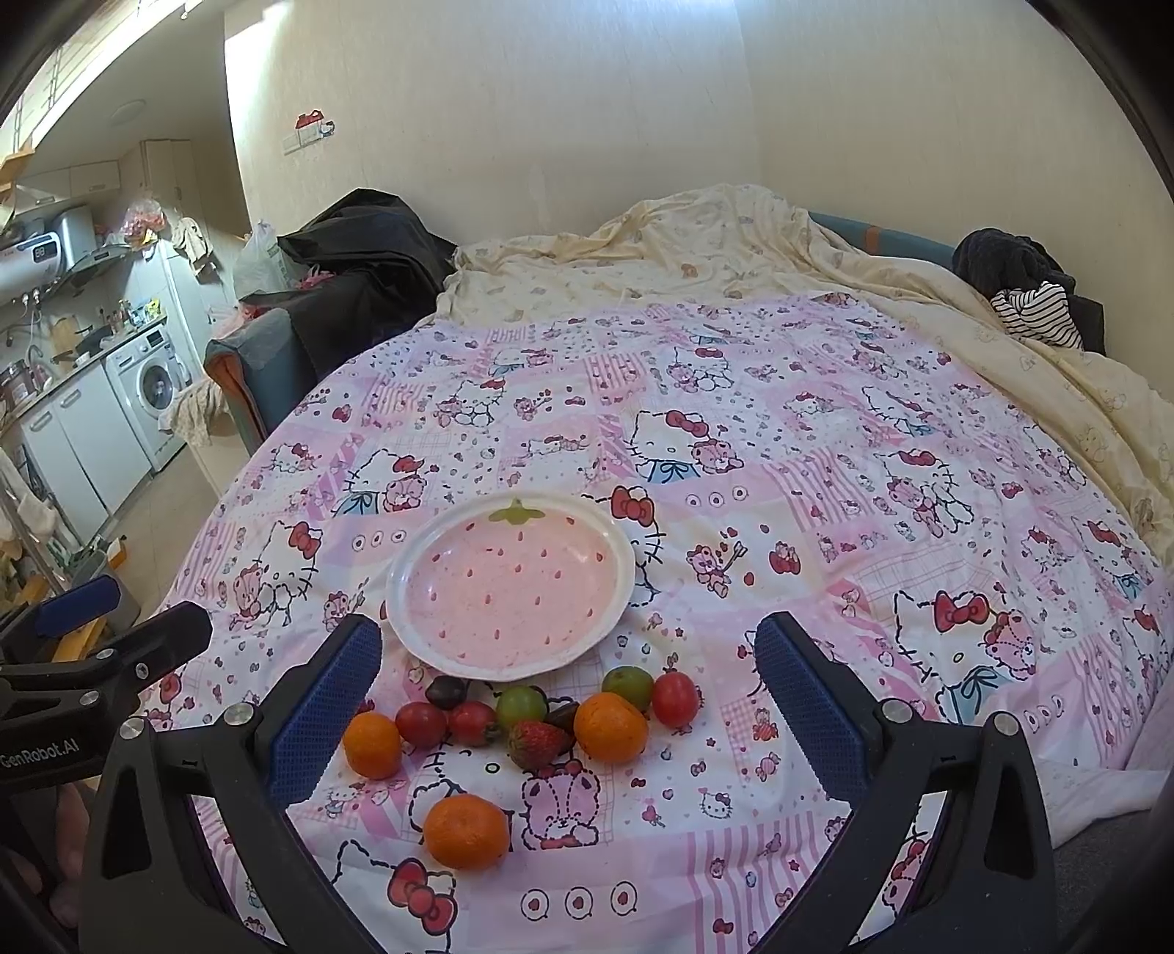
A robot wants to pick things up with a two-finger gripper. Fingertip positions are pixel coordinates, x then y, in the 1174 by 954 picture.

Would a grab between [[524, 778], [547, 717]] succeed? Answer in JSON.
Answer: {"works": true}

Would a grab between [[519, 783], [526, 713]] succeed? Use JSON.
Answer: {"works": true}

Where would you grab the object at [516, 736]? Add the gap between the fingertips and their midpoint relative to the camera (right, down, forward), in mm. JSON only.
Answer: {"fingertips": [[519, 795], [546, 702]], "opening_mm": 63, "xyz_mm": [-20, 149, 230]}

